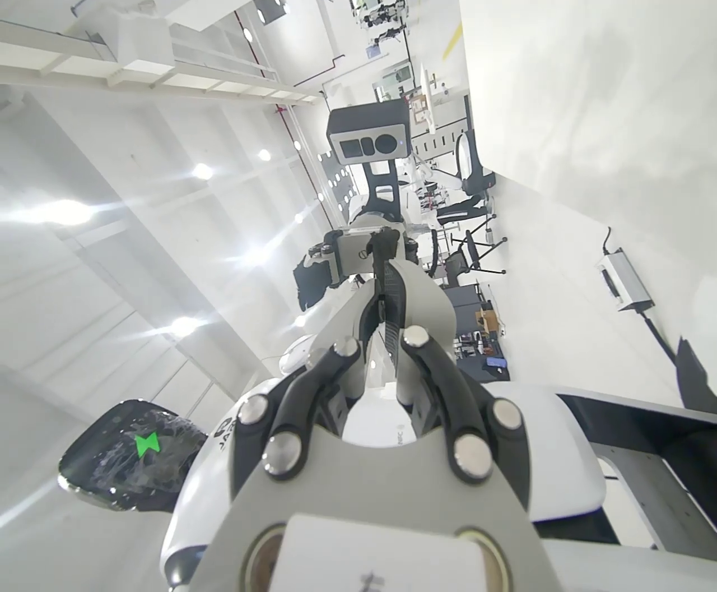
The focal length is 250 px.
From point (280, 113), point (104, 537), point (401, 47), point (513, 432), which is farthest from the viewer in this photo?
point (280, 113)

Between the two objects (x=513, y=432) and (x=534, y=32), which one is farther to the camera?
(x=534, y=32)

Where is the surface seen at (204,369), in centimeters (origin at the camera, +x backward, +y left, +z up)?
(-376.4, 265.5, -139.3)

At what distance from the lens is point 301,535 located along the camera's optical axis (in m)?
0.051

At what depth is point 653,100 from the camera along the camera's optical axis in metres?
0.202

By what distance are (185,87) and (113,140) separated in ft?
5.551

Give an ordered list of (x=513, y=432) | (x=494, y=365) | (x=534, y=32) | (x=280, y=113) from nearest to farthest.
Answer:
(x=513, y=432)
(x=534, y=32)
(x=494, y=365)
(x=280, y=113)

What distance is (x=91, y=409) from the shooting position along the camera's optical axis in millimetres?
2419

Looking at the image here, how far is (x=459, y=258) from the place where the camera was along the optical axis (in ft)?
10.896

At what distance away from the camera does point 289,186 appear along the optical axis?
6613 mm

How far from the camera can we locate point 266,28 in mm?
5981

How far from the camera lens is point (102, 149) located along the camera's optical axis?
124.47 inches

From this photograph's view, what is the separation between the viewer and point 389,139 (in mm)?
220

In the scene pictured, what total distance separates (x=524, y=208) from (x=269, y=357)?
5.082 m

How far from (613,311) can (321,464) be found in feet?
5.849

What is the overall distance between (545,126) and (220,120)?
21.953 ft

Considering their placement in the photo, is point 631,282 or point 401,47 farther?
point 401,47

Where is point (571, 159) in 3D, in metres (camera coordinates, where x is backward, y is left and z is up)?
(-0.313, -0.240, 0.147)

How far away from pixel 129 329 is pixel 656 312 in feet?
14.874

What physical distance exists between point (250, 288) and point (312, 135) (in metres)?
4.782

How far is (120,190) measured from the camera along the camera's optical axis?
3162mm

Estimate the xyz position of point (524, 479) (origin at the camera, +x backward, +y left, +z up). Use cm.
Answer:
(-6.5, -3.8, -5.2)

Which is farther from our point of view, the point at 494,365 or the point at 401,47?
the point at 401,47
